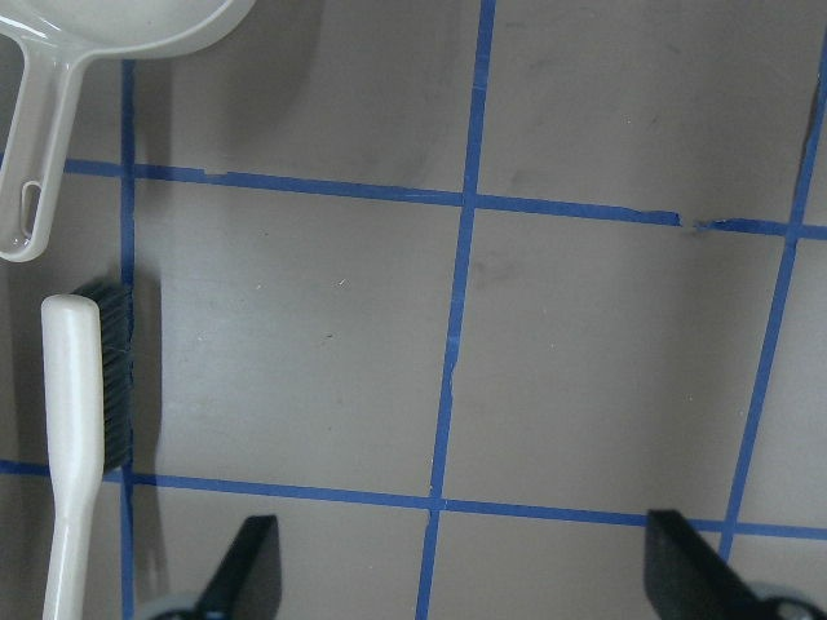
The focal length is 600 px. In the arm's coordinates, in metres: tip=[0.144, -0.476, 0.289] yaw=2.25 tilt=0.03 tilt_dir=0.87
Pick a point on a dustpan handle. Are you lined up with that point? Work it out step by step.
Dustpan handle: pixel (49, 87)
Going straight down, the gripper lands at: (433, 338)
Offset right in the image ≈ -0.220 m
Offset up in the image ≈ 0.169 m
Image right, in the arm's axes = (cos(yaw), sin(yaw)) = (cos(2.25), sin(2.25)) = (-0.628, 0.778)
Image up, in the arm's axes = (-sin(yaw), cos(yaw)) = (-0.778, -0.628)
Move = offset right × image right + offset up × image up = -0.220 × (-0.628, 0.778) + 0.169 × (-0.778, -0.628) = (0.007, -0.277) m
Target = tip + move = (0.144, -0.476) + (0.007, -0.277) = (0.151, -0.753) m
Length of the move = √(0.007² + (-0.277)²) = 0.277 m
Lined up (within 0.02 m)? 0.277 ≥ 0.02, so no
